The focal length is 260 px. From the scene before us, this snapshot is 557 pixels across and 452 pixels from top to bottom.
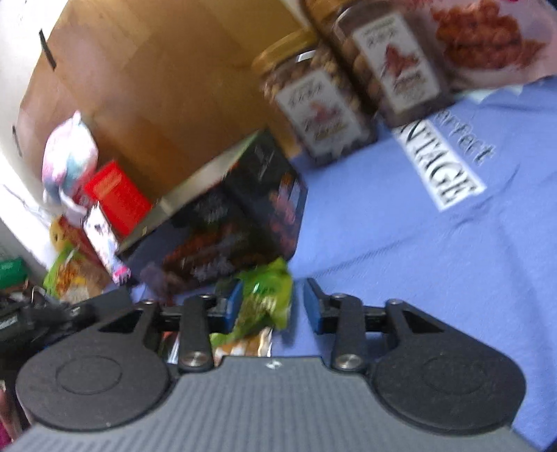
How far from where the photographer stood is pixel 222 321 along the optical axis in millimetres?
94

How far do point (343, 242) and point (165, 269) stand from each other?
175 mm

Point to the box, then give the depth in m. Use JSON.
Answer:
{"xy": [230, 226], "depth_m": 0.189}

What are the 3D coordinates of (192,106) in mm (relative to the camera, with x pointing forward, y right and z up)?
(373, -129, 190)

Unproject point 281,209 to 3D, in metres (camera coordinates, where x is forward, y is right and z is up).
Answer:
(0.213, 0.007, 0.012)

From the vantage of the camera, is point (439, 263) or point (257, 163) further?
point (257, 163)

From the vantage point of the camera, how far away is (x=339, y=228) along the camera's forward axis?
19.0 cm

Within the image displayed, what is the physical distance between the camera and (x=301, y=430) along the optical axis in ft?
0.114

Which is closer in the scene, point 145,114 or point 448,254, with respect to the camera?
point 448,254

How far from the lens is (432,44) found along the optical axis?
7.14 inches

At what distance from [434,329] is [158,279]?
26.7 centimetres

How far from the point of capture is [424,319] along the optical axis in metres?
0.072

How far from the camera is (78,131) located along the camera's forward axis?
0.365 metres

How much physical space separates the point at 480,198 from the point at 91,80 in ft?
1.894

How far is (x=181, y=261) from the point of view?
0.755 ft

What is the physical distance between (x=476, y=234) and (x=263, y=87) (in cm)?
26.2

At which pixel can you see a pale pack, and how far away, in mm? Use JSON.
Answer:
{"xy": [247, 346], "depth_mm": 148}

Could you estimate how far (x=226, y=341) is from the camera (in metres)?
0.160

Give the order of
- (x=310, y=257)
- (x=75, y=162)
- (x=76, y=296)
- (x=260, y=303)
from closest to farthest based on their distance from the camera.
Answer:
(x=260, y=303) < (x=310, y=257) < (x=75, y=162) < (x=76, y=296)
